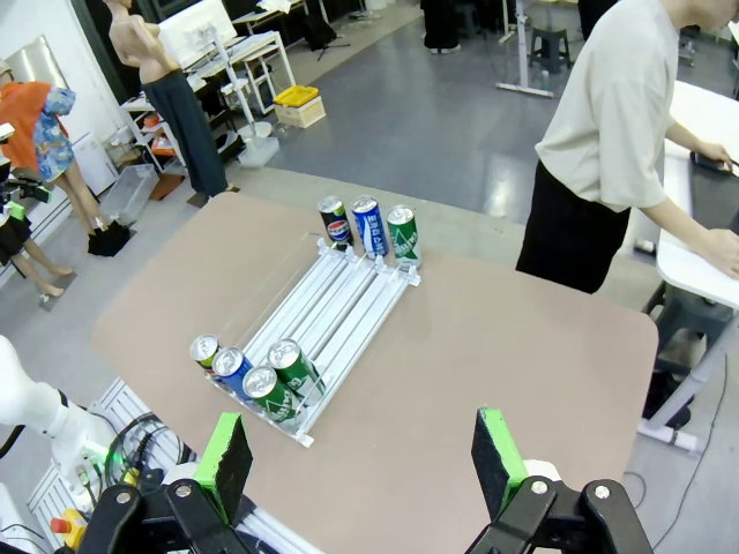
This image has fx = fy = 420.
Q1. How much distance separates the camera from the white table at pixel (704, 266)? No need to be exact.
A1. ~0.68 meters.

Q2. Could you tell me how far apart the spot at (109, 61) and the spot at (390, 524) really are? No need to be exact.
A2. ~4.51 meters.

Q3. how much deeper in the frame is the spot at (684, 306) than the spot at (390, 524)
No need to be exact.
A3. ~0.60 meters.

